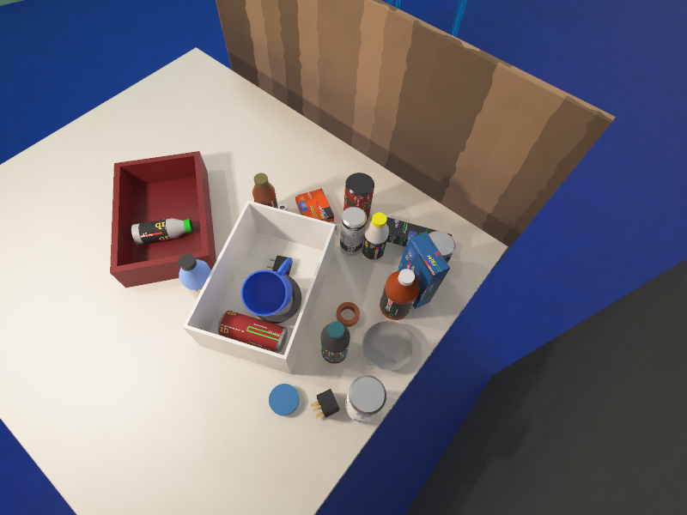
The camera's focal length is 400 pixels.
What depth does the camera see the bottle at column 160, row 230 at? No need to be exact. Don't use digits.
Answer: Ninety-two centimetres
In this picture, how far from the camera is the can at column 359, row 192? No need to be exact. Don't use digits.
Answer: Ninety centimetres
Could you figure out which of the point at column 341, row 204 and the point at column 231, row 259 is farther away?
Answer: The point at column 341, row 204
In this picture, how far from the camera is the point at column 39, row 444? No need to be exact. Don't use digits.
Answer: Seventy-four centimetres
Report the depth value at the point at column 386, row 9. No need to be exact. Don't use digits.
Answer: Ninety centimetres
I want the one farther from the camera, the point at column 265, row 330 or the point at column 144, row 205.
Answer: The point at column 144, row 205
Could you work out the distance between the can at column 359, row 192 and the point at column 386, row 9? No need to be exact. Don't use digits.
Answer: Forty-one centimetres
